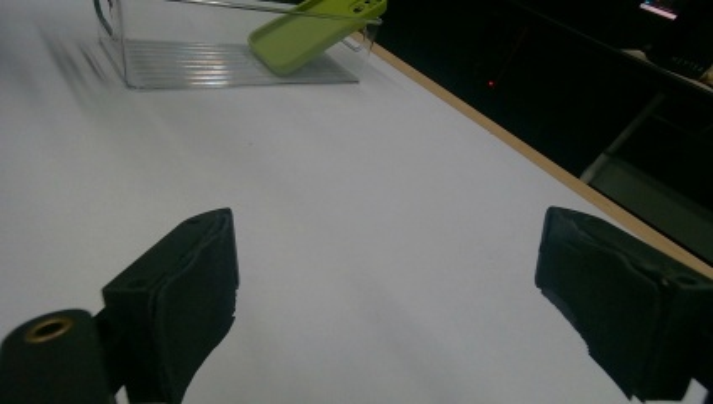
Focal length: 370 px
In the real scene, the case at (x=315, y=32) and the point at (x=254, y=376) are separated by 32.8 cm, point to point.
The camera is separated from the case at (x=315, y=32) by 37.2 cm.
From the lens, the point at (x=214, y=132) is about 27.9 cm away.
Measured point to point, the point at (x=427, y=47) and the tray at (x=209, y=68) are 137.9 cm apart.
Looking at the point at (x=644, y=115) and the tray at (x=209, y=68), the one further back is the point at (x=644, y=115).
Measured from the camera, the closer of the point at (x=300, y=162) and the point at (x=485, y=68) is the point at (x=300, y=162).
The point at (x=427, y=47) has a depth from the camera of 153.4 cm.
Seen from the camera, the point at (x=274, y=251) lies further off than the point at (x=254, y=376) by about 5.4 cm.
